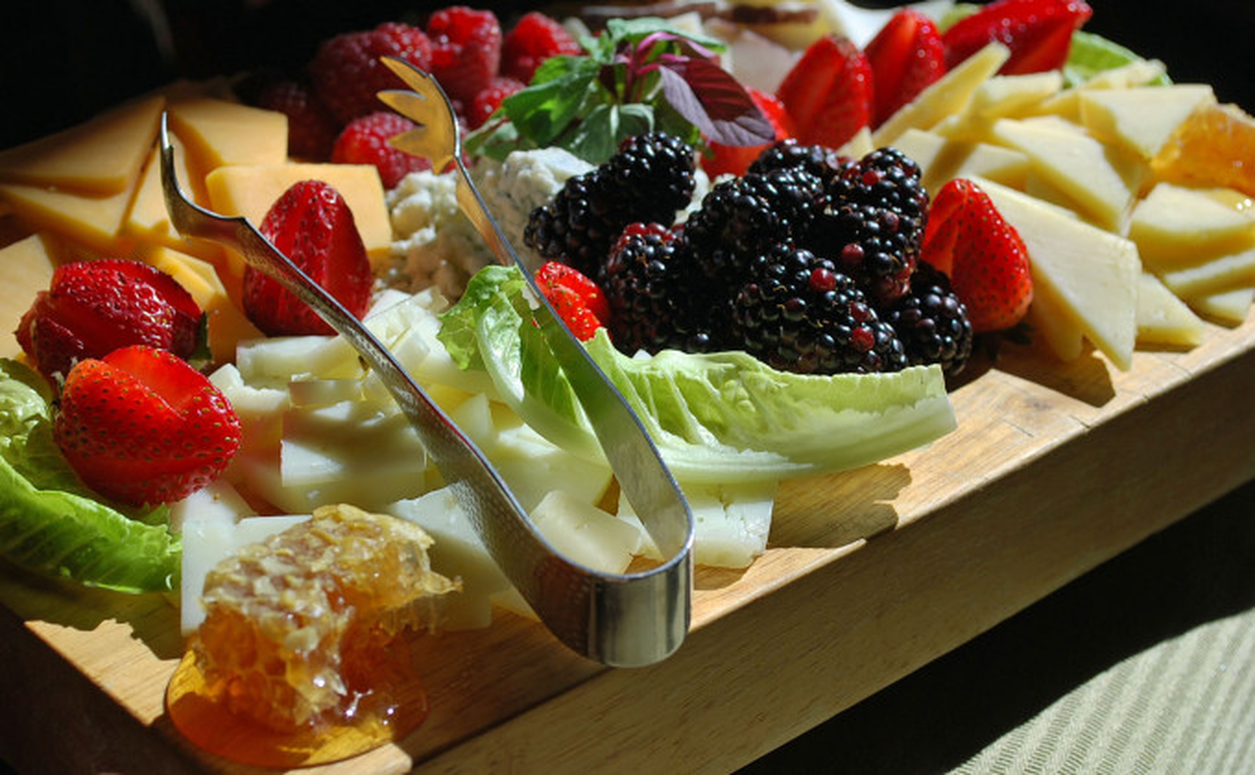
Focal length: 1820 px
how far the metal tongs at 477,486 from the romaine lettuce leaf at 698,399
5.7 centimeters
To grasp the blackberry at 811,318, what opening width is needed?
2.3 centimeters
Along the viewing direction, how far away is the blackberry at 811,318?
35.5 centimeters
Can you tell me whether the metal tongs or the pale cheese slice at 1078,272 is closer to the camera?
the metal tongs
